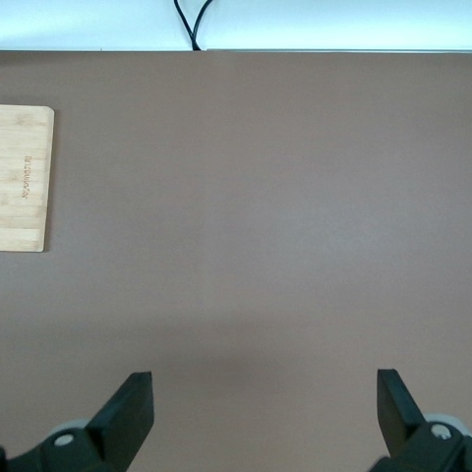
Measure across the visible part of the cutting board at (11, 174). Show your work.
True span ≈ 23.8 cm
Opposite edges: (10, 249), (13, 105)
Span in the image = √((13 − 10)² + (249 − 105)²) = 144 px
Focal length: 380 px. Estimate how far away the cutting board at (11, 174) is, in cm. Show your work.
Distance from the camera = focal length × true span / span in the image = 380 × 23.8 / 144 = 62.8 cm
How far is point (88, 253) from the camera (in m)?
0.617
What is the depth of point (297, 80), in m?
0.644
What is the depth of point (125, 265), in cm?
61.7
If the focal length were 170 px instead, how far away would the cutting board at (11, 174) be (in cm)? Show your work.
Distance from the camera = focal length × true span / span in the image = 170 × 23.8 / 144 = 28.1 cm
